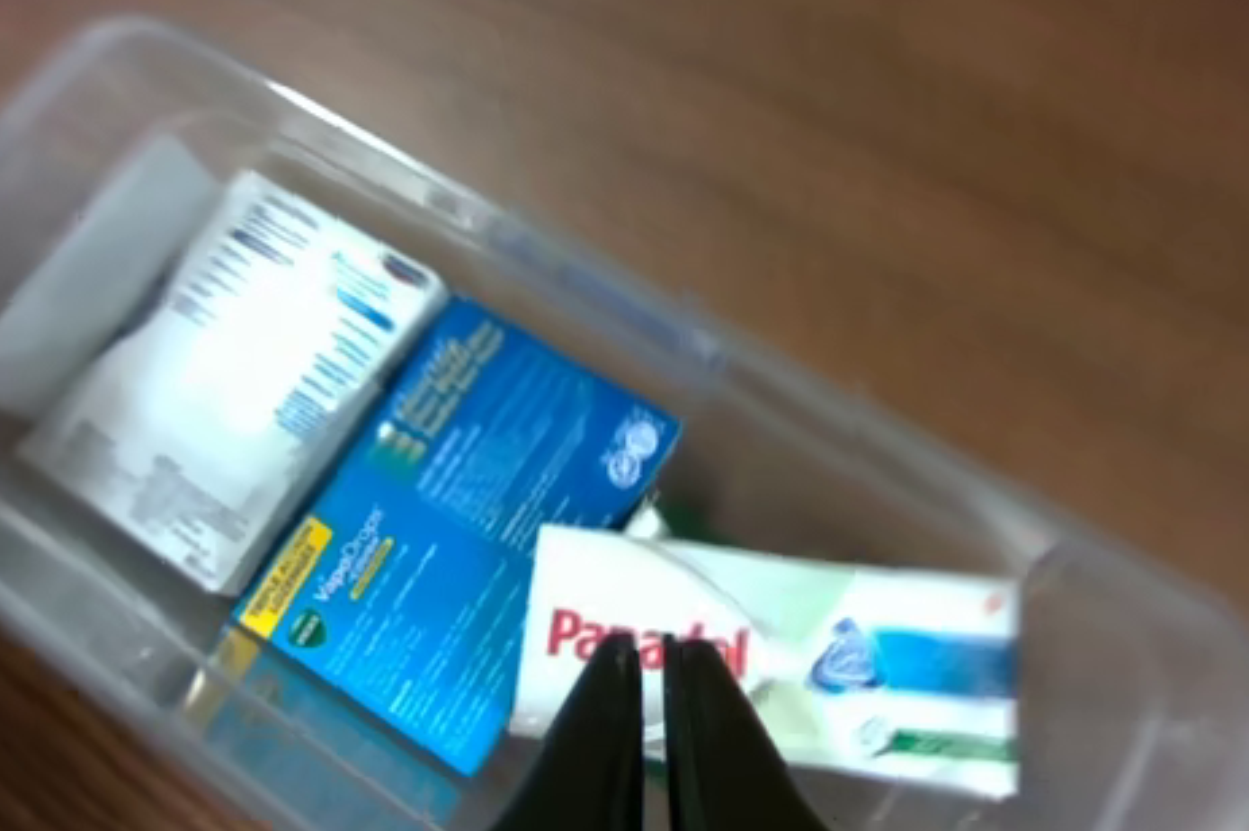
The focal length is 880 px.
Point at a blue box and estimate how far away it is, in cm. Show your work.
Location: (457, 532)
Endpoints: (350, 696), (577, 365)
Apparent size = √((577 − 350)² + (696 − 365)²) = 401 px
Physical size ≈ 11.0 cm
Distance = focal length × physical size ÷ apparent size = 880 × 11.0 ÷ 401 = 24.1 cm
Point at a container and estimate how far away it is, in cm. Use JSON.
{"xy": [1112, 578], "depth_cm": 27.4}
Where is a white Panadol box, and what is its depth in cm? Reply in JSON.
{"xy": [859, 654], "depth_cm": 20.9}
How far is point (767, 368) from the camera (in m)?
0.298
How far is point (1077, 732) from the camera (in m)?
0.260
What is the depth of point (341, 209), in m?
0.319
